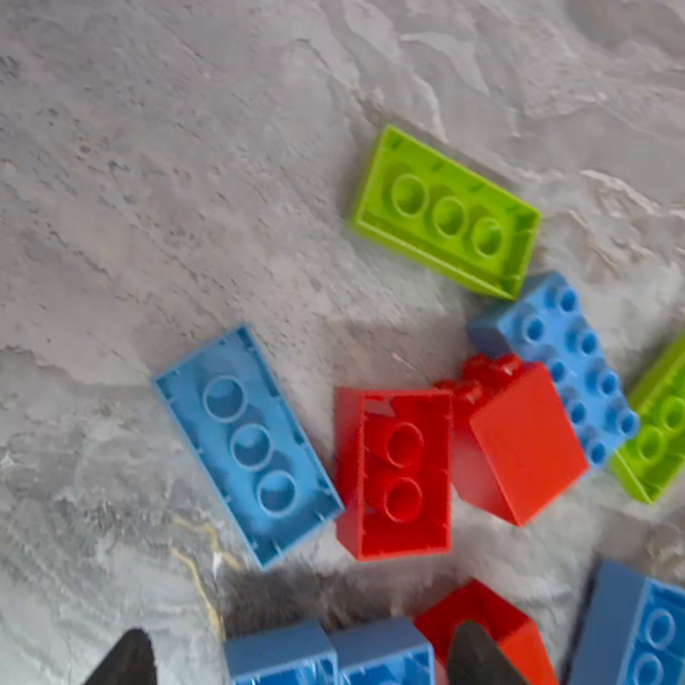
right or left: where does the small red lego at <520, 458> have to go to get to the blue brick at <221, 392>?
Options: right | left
left
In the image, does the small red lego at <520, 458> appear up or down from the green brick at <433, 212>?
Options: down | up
down
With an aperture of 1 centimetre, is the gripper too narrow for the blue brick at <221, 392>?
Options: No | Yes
Yes
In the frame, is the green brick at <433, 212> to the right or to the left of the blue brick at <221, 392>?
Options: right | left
right
